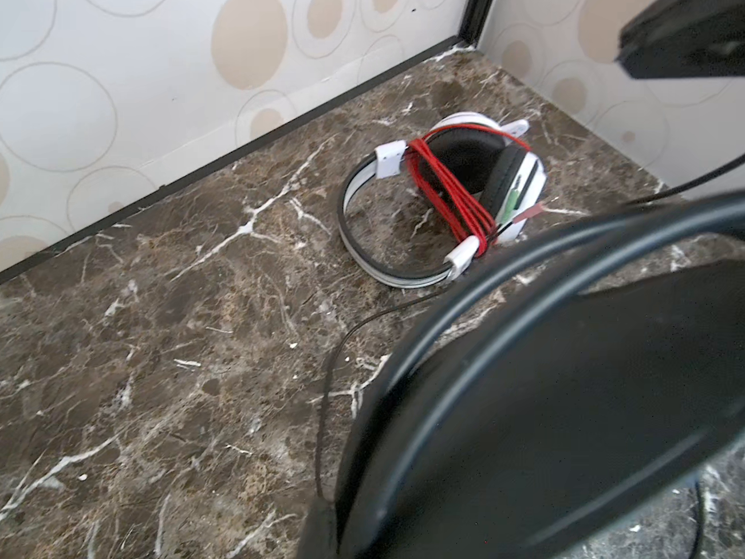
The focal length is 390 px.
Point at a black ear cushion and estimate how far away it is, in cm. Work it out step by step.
Location: (494, 198)
Edge pixels: (487, 211), (515, 144)
Span in the image = √((515 - 487)² + (211 - 144)²) = 73 px
True span ≈ 7.3 cm
Distance = focal length · true span / span in the image = 390 · 7.3 / 73 = 39.0 cm
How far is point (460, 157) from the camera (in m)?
0.429
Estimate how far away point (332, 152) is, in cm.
51.7
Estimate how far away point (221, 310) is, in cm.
40.4
